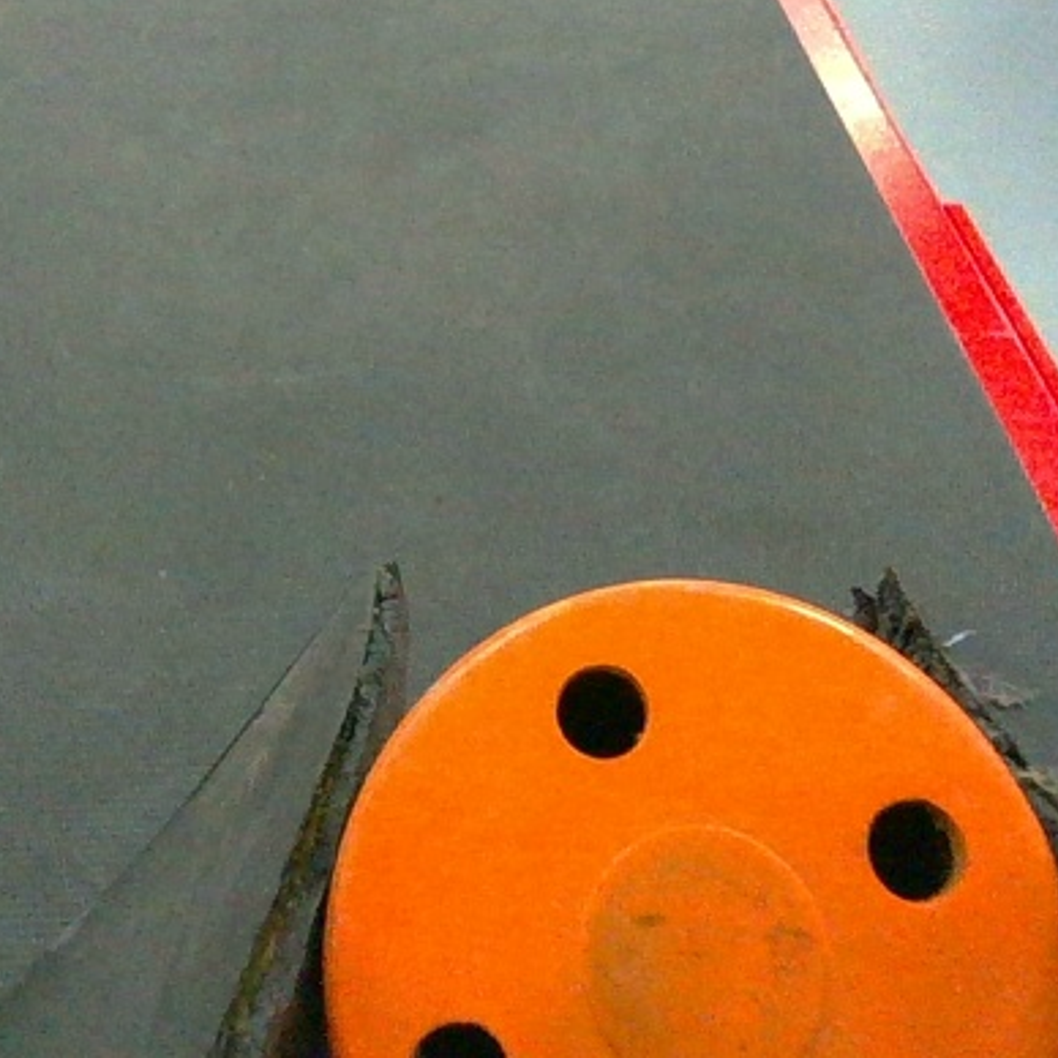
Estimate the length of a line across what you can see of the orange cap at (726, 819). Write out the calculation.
True span ≈ 4.4 cm
Endpoints: (347, 819), (1040, 819)
Apparent span = 1040 − 347 = 693 px
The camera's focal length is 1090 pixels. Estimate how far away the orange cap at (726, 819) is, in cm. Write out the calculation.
Distance = focal length × true span ÷ apparent span = 1090 × 4.4 ÷ 693 = 6.9 cm
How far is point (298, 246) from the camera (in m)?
0.447
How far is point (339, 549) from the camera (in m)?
0.341
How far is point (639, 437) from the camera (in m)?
0.387
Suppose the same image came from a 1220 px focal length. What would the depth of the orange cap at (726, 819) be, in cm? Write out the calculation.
Distance = focal length × true span ÷ apparent span = 1220 × 4.4 ÷ 693 = 7.7 cm
